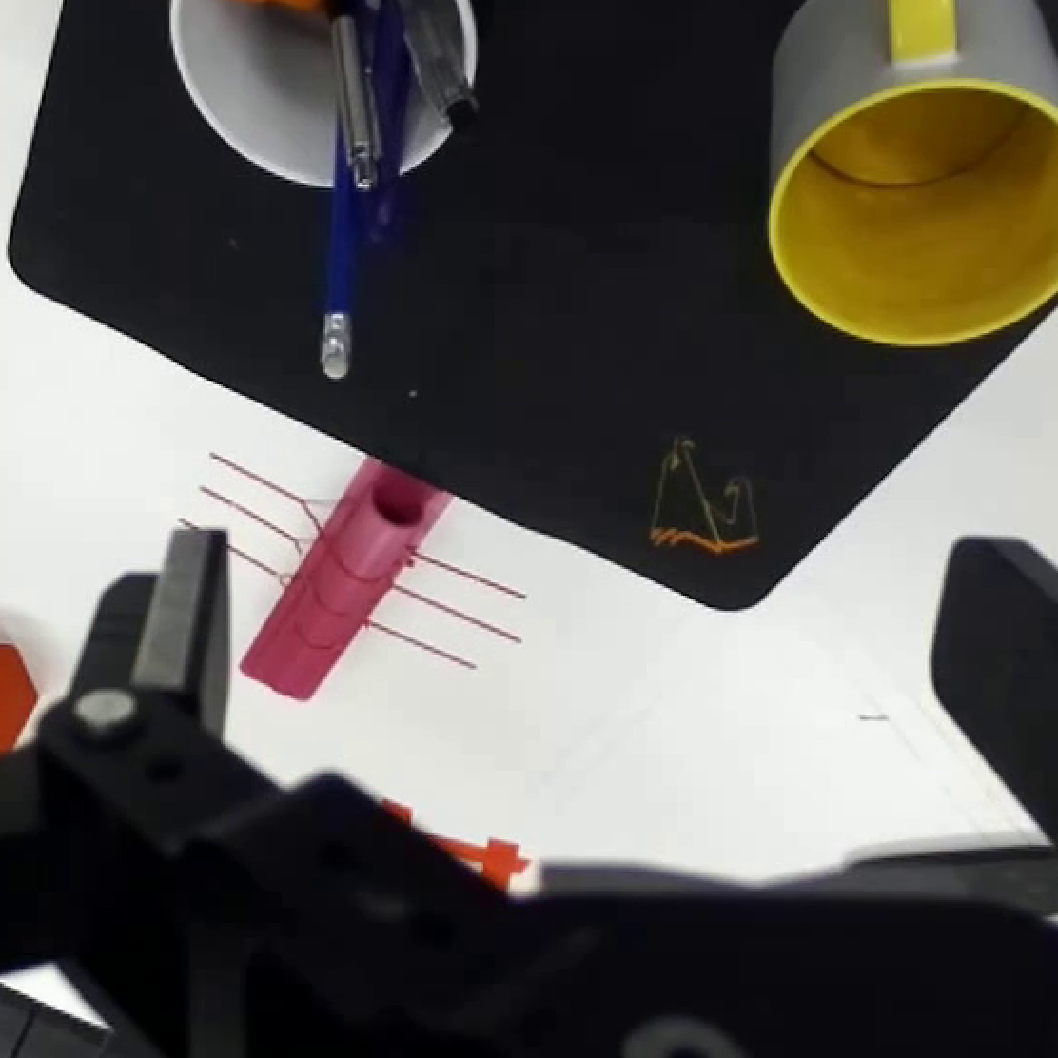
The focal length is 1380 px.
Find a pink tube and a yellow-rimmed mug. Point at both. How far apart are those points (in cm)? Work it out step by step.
Pink tube: pixel (389, 509), depth: about 62.4 cm
Yellow-rimmed mug: pixel (939, 176), depth: about 44.6 cm
Difference in the image plane: about 20.9 cm
Depth difference = 62.4 - 44.6 = 17.8 cm
Straight-line distance = sqrt(difference in the image plane^2 + depth difference^2) = sqrt(20.9^2 + 17.8^2) = 27.5 cm
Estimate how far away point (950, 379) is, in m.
0.513
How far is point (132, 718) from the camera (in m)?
0.113
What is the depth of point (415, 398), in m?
0.589
